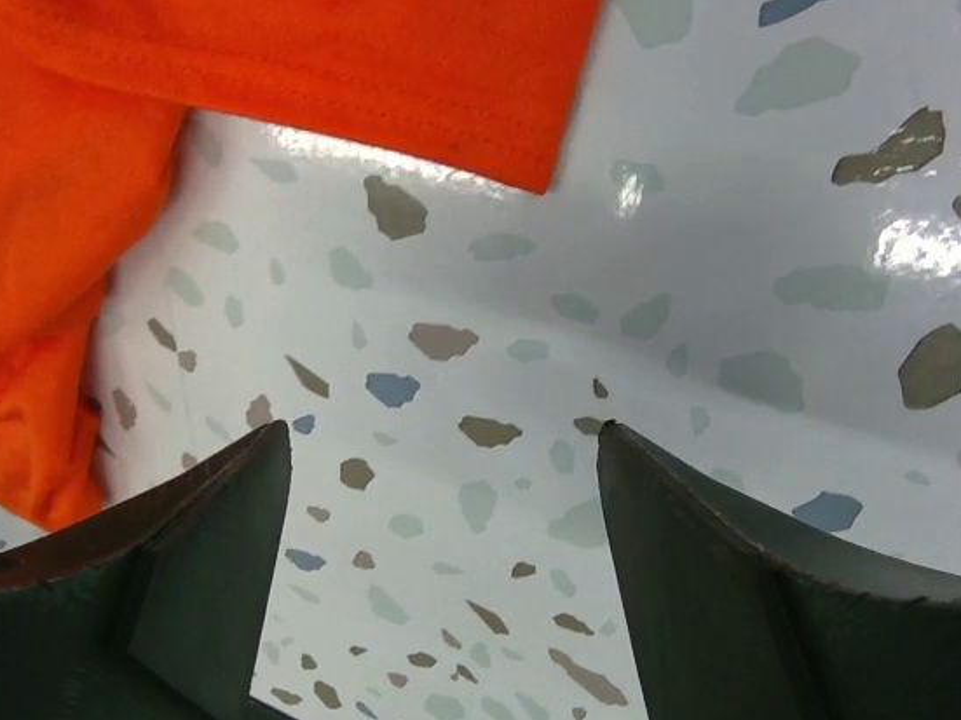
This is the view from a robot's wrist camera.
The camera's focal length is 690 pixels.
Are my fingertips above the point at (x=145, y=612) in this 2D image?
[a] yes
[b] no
a
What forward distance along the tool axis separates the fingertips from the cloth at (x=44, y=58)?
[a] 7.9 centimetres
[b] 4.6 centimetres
a
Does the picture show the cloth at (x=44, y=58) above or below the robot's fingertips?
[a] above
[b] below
a
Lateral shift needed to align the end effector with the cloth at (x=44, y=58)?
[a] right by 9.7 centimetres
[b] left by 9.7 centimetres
b
